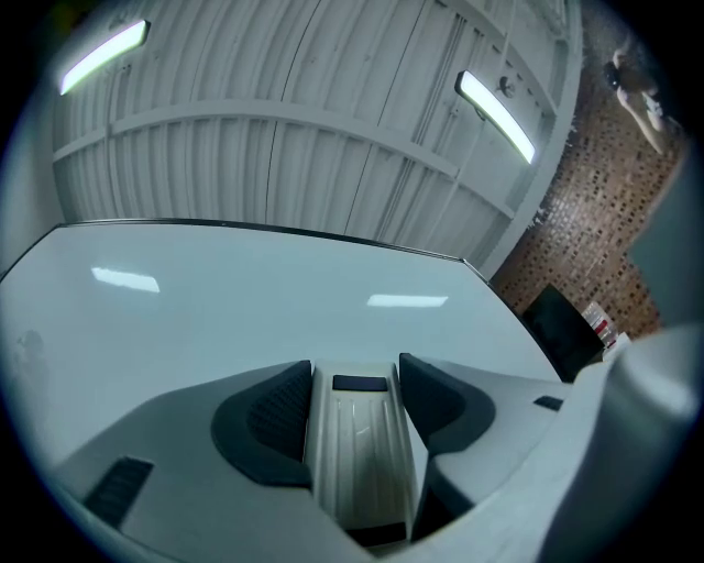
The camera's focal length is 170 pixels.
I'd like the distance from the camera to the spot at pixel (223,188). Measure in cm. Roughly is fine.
Approx. 100cm.

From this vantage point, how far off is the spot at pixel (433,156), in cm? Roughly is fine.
Approx. 111cm.

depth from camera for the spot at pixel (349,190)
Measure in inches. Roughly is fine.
Approx. 50in.

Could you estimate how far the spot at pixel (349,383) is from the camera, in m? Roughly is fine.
Approx. 0.08m.

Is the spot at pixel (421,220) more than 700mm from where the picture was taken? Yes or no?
Yes.

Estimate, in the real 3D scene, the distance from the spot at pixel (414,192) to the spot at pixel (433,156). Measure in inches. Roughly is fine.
Approx. 15in.

